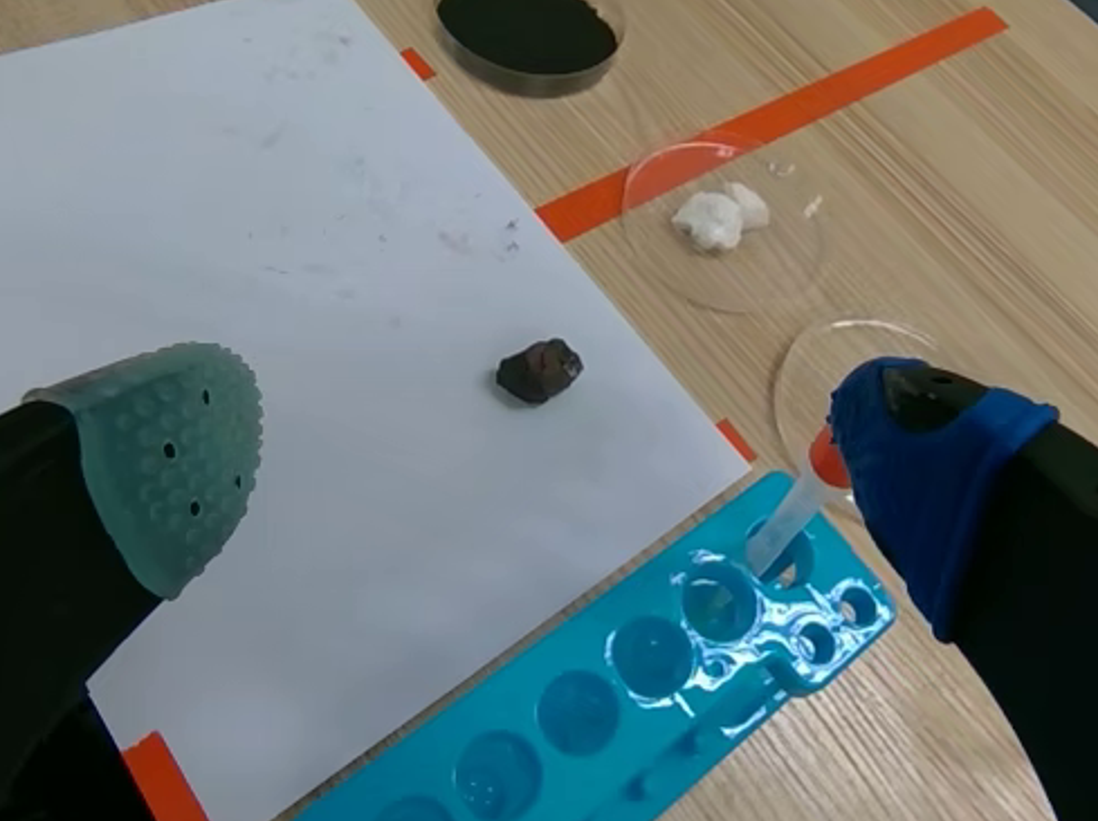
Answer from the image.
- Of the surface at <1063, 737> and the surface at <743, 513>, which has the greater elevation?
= surface at <1063, 737>
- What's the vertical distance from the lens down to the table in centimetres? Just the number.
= 28.2
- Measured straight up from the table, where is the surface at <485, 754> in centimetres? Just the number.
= 4.9
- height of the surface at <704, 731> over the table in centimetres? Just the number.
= 4.5
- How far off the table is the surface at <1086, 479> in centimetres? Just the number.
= 21.5
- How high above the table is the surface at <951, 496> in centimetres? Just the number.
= 20.0
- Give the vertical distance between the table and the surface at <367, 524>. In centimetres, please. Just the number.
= 0.0
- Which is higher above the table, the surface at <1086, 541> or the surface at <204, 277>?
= surface at <1086, 541>
